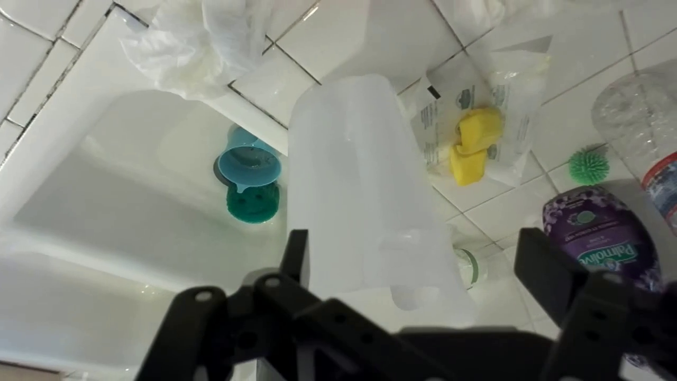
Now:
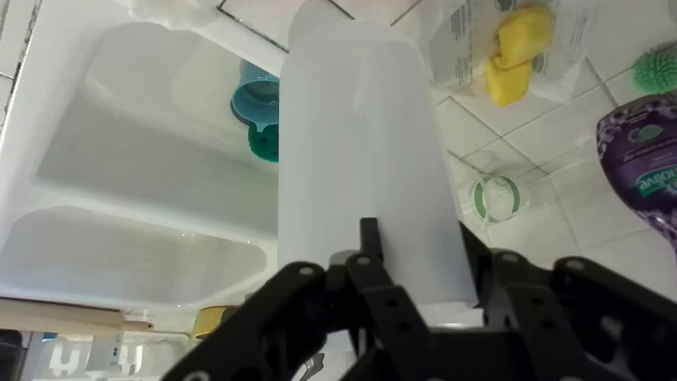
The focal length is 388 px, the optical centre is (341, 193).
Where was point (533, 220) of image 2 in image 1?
[491, 292]
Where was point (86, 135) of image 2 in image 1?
[67, 183]
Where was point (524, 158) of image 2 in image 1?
[482, 233]
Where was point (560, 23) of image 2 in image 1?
[509, 123]
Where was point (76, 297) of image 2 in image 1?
[15, 355]
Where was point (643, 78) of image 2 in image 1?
[577, 172]
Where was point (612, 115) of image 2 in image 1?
[555, 201]
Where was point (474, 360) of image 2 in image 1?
on the gripper
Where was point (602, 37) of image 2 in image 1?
[542, 136]
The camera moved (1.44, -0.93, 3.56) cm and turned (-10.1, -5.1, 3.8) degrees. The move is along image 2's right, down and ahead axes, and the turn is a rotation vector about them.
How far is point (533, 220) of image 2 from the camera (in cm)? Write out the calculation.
Match in image 1: (491, 292)
Lens distortion: small
With the camera's turn undone = (491, 292) rotated by (10.1, 5.1, -3.8) degrees = (532, 213)
Disparity in y = 213 - 220 = -7 px, too small to triangulate
Depth ≈ 56.8 cm
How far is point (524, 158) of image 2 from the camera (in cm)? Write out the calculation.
Match in image 1: (482, 233)
Lens distortion: small
With the camera's turn undone = (482, 233) rotated by (10.1, 5.1, -3.8) degrees = (523, 154)
Disparity in y = 154 - 158 = -4 px, too small to triangulate
Depth ≈ 52.4 cm
